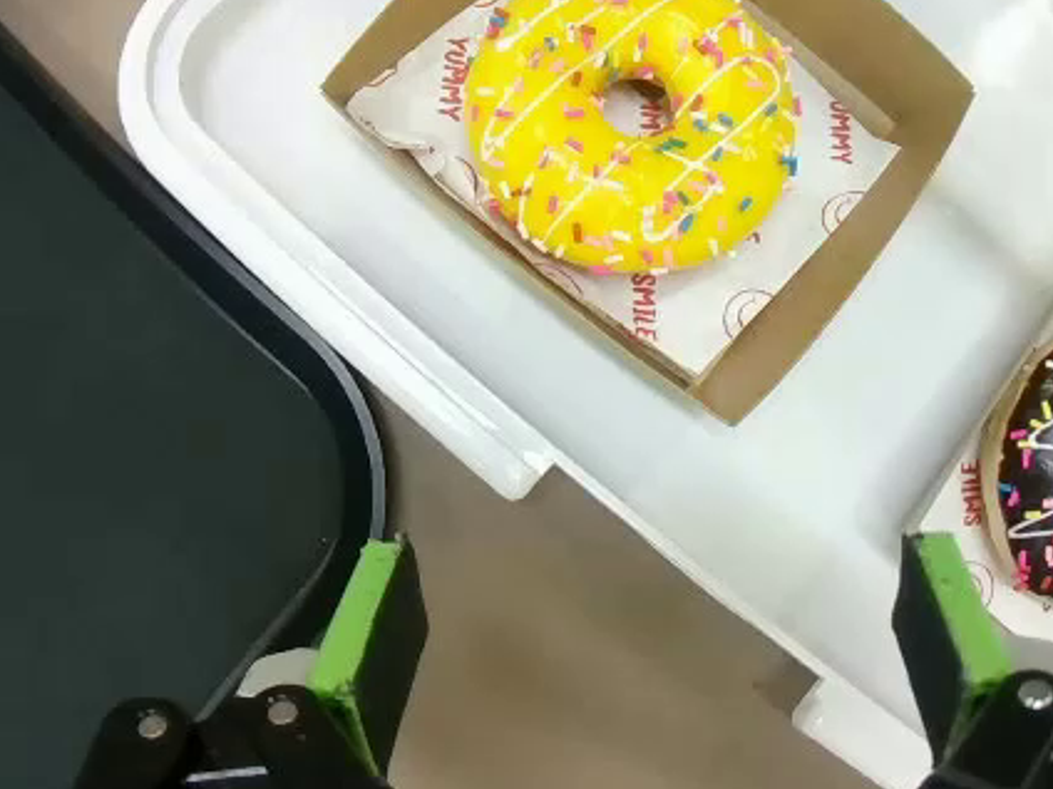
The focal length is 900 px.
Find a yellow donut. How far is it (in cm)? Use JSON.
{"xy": [609, 199], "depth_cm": 22.1}
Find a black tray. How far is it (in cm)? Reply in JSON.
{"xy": [108, 485], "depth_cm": 23.0}
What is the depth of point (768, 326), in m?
0.25
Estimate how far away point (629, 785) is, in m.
0.24
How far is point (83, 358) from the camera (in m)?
0.23
